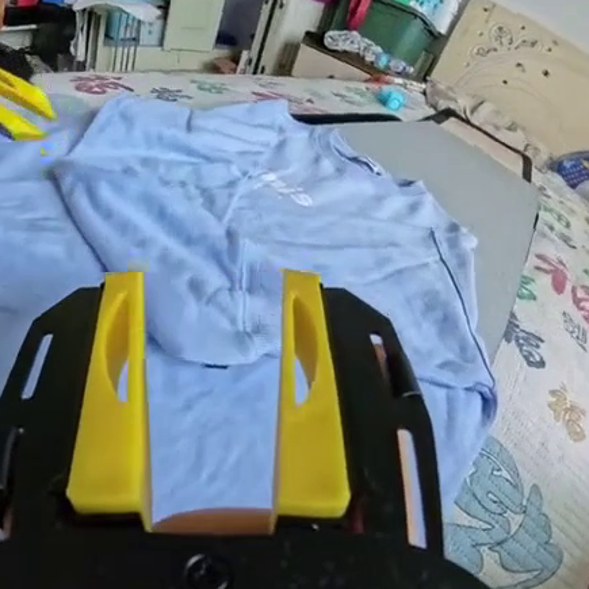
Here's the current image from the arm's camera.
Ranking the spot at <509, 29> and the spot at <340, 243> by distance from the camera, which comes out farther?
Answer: The spot at <509, 29>
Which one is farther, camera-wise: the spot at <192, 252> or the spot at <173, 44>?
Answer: The spot at <173, 44>
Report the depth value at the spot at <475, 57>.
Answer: 1.73 m
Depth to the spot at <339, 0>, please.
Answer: 1.82 m
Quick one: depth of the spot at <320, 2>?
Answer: 1.87 m
